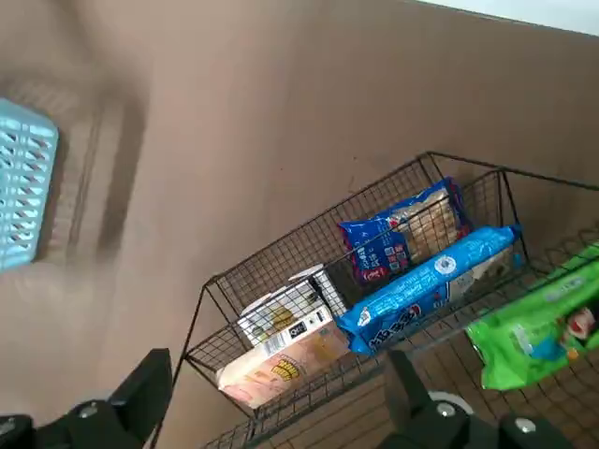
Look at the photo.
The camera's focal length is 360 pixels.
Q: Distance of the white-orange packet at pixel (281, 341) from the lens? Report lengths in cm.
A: ~41.9 centimetres
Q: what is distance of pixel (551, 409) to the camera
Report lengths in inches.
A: ~24.5 inches
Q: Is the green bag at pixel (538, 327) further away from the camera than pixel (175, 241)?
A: No
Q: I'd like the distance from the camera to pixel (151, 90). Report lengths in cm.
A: ~60.1 centimetres
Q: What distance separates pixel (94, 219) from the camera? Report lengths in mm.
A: ~619 millimetres
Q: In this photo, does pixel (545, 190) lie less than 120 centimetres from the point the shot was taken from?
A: Yes
